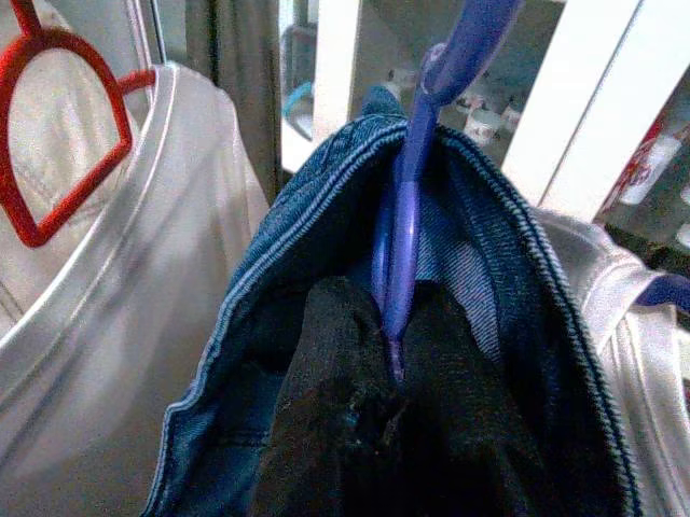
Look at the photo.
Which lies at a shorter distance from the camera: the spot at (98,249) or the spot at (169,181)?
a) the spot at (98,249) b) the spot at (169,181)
a
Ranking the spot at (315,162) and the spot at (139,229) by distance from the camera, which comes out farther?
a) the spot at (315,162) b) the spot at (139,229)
b
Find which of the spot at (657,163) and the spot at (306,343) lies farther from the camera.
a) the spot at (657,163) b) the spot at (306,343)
a
